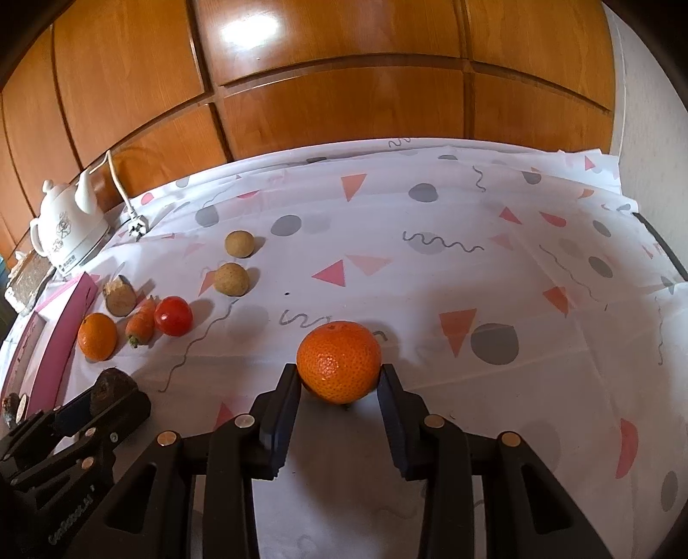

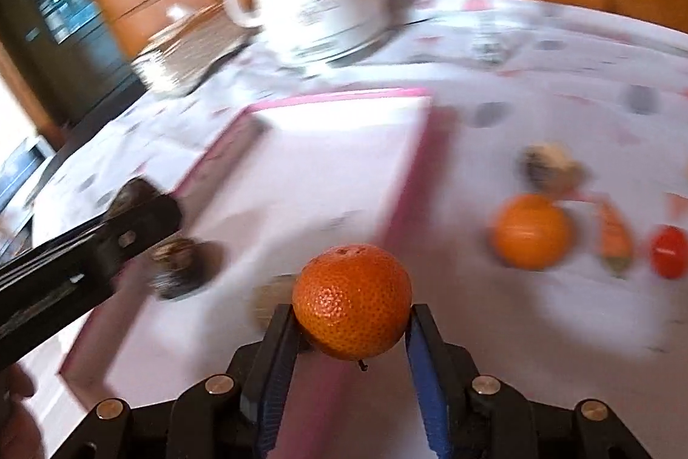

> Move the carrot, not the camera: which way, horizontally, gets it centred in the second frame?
left
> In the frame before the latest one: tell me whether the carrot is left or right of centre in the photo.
left
